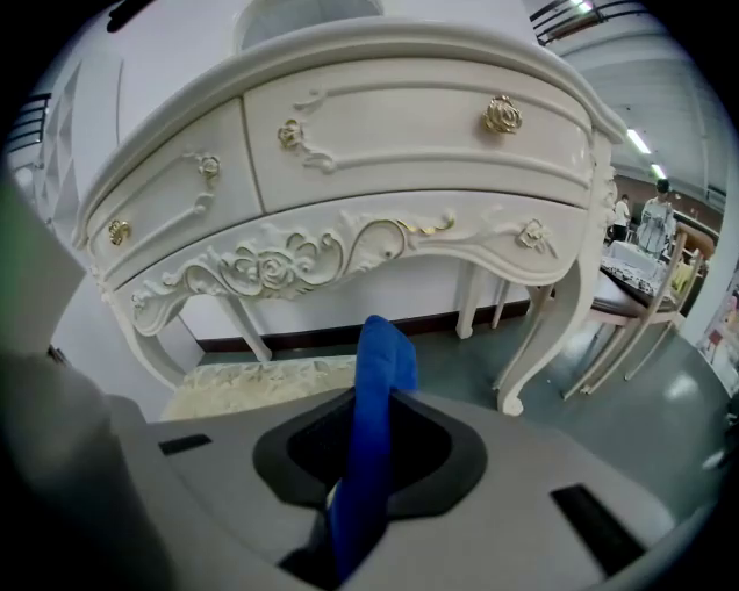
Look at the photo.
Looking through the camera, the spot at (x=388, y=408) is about 9.2cm away.
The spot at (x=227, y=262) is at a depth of 15.0cm.
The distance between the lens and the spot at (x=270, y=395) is 17.4cm.
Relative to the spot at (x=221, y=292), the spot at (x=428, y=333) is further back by 61.7cm.
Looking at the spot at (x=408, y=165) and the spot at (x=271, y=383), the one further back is the spot at (x=271, y=383).
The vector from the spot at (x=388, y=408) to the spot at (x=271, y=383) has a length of 17.2cm.
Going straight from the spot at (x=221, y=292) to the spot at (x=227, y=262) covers 4.0cm.
